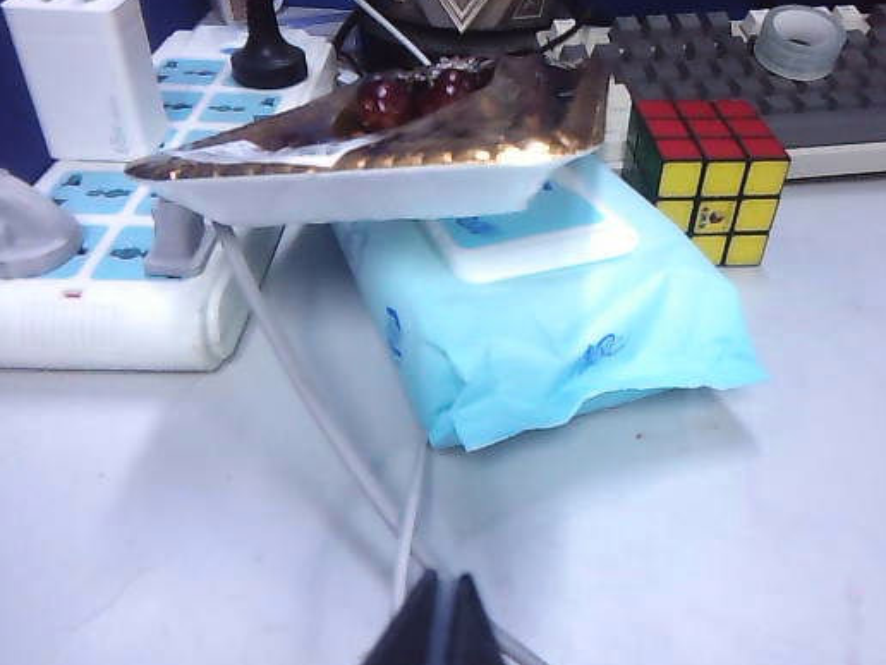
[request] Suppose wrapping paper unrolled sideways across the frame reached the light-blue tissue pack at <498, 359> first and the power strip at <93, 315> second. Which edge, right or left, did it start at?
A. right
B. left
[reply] A.
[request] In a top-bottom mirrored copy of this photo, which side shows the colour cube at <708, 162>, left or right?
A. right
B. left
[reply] A.
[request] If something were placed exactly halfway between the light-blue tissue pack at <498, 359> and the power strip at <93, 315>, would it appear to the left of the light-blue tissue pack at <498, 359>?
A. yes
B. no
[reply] A.
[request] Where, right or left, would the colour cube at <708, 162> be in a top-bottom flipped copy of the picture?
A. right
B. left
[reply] A.
